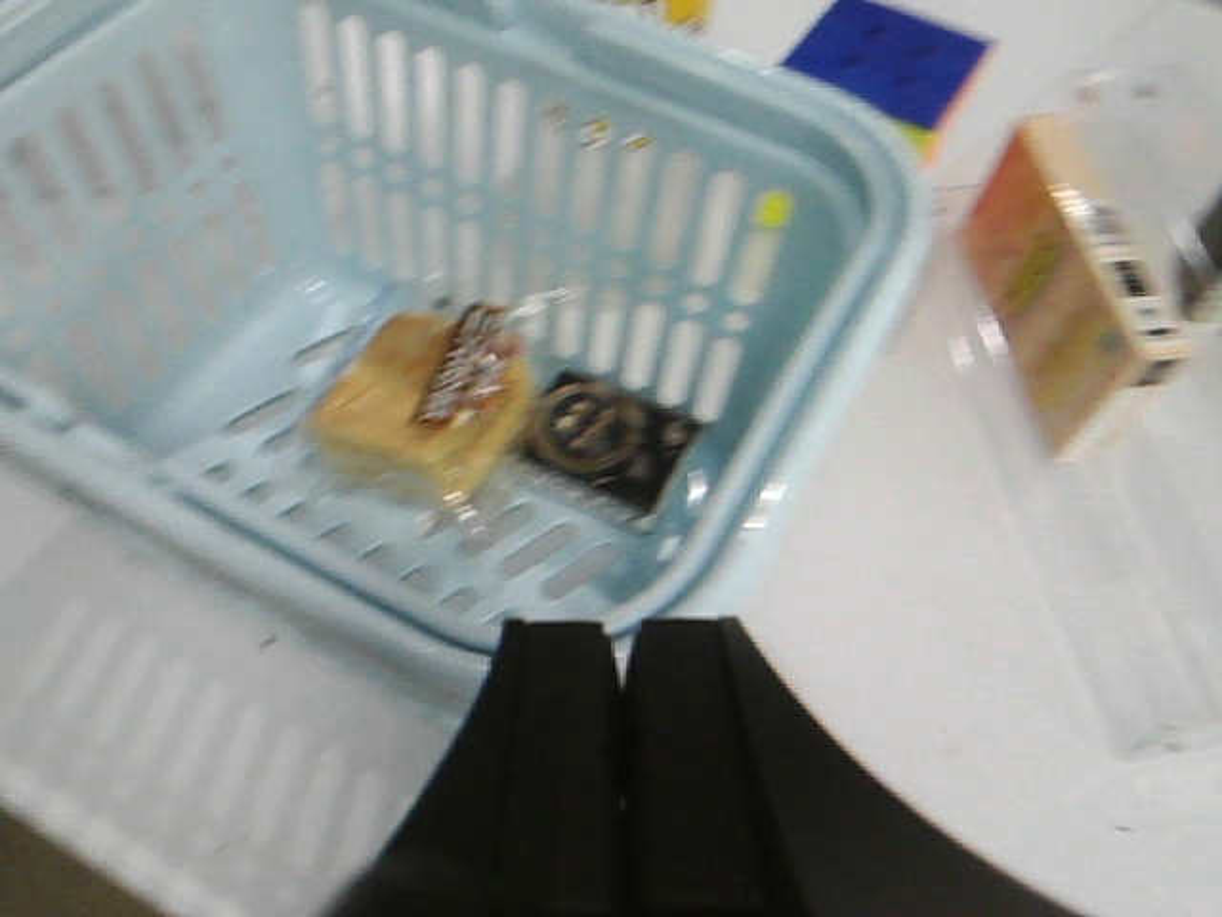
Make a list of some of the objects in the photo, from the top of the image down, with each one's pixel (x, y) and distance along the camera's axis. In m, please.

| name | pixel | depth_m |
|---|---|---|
| light blue plastic basket | [203, 207] | 0.422 |
| brown cardboard box | [1091, 337] | 0.425 |
| black square electronic part | [610, 447] | 0.424 |
| clear plastic container | [1123, 543] | 0.447 |

